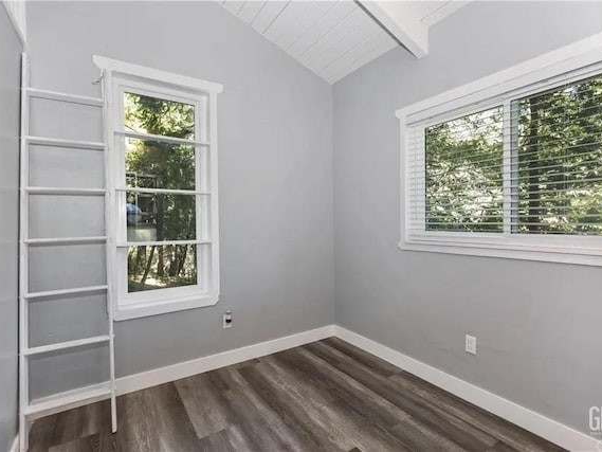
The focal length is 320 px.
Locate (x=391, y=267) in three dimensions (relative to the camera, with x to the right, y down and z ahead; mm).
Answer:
(763, 346, 2688)

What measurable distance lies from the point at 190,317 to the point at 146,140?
1392mm

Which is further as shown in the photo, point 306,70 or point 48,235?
point 306,70

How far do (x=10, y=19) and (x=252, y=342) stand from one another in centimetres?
260

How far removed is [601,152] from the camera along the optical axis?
1.57 m

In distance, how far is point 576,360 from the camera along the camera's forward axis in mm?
1622

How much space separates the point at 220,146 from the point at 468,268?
2.07 m

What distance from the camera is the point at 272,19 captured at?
2687mm

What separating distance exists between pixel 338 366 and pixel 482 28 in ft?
8.57

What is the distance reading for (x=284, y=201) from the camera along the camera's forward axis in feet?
9.91

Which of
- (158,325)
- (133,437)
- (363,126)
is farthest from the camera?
(363,126)

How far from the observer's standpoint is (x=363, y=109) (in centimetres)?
293

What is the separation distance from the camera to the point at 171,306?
2.47 metres

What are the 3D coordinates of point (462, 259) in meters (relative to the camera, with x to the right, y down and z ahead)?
(1.10, 0.23, 2.16)

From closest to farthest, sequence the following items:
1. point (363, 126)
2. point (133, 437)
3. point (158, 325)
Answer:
point (133, 437) < point (158, 325) < point (363, 126)

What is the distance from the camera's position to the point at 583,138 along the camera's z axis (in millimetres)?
1624

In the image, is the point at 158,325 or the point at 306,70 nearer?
the point at 158,325

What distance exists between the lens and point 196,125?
106 inches

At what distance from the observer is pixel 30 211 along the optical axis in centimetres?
203

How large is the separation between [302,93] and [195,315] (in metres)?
2.22

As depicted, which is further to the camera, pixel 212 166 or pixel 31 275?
pixel 212 166

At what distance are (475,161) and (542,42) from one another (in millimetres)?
723

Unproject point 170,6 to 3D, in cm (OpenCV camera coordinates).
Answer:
(-98, -165, 247)
